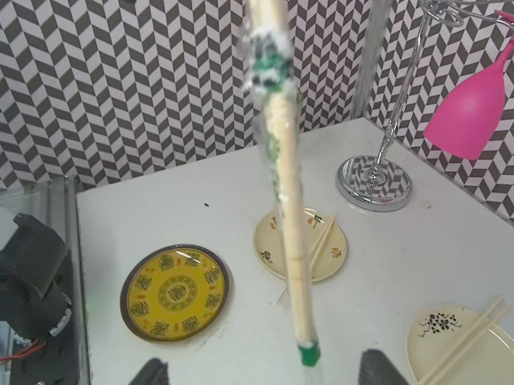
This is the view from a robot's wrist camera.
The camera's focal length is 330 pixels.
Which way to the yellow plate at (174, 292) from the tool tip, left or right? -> left
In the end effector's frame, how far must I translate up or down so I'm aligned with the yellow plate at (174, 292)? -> 265 mm down
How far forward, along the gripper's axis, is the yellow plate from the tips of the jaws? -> ~307 mm
